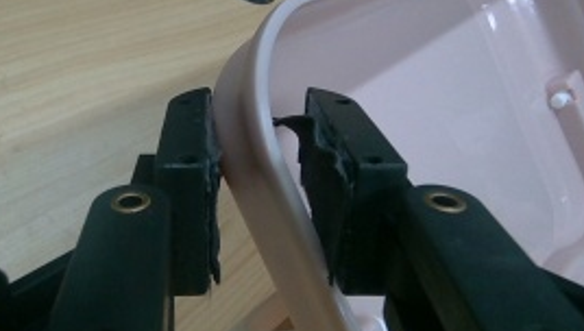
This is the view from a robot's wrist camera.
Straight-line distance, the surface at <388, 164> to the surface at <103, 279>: 5cm.
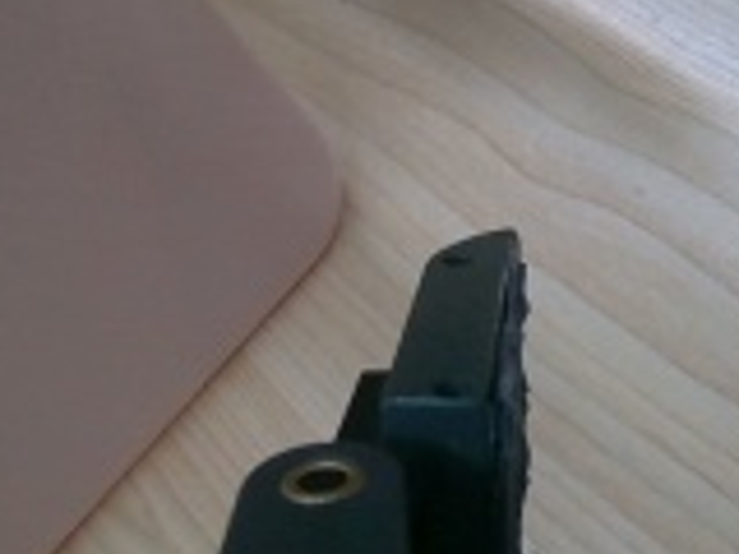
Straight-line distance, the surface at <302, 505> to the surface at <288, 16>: 20cm.
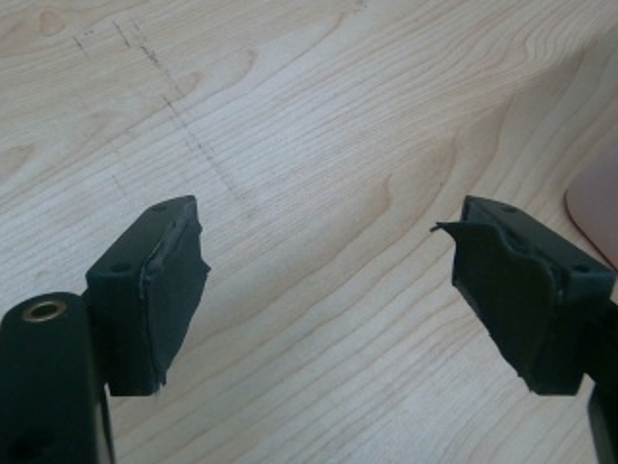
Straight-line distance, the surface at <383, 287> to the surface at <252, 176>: 8cm.
